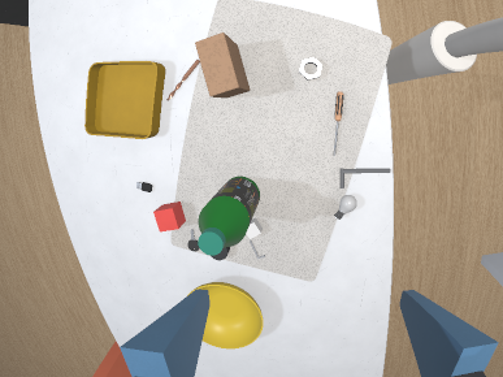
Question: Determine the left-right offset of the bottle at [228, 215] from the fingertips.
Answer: left: 8.0cm

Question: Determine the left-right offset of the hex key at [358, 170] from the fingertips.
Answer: right: 10.9cm

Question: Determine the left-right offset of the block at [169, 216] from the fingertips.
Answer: left: 21.0cm

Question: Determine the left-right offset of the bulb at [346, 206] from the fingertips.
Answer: right: 8.9cm

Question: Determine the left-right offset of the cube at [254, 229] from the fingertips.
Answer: left: 6.4cm

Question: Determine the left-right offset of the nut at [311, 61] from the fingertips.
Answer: right: 2.9cm

